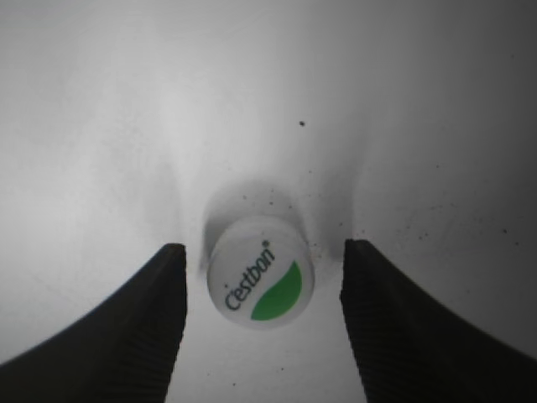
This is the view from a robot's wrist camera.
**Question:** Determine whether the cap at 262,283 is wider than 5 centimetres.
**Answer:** No

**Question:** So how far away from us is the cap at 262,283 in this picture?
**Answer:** 11.2 centimetres

